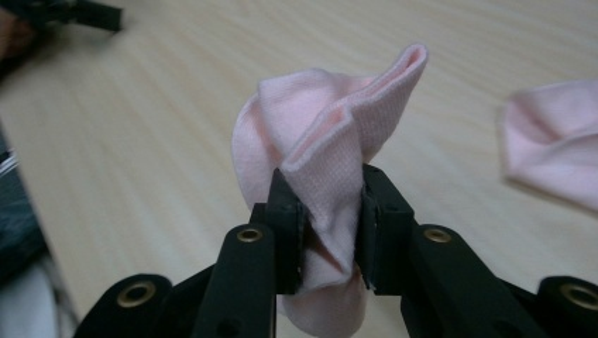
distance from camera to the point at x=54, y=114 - 0.338 meters
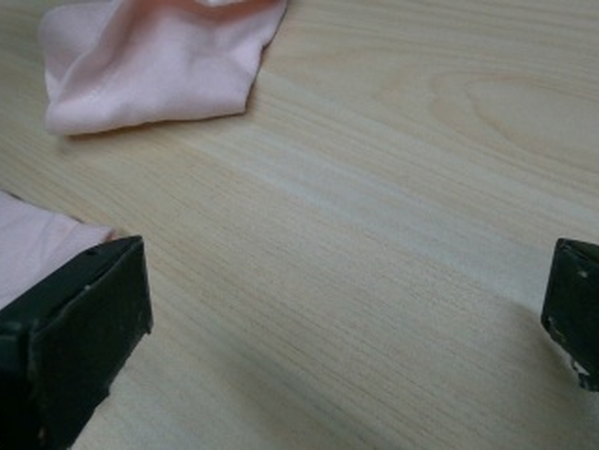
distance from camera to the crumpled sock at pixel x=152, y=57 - 0.163 meters
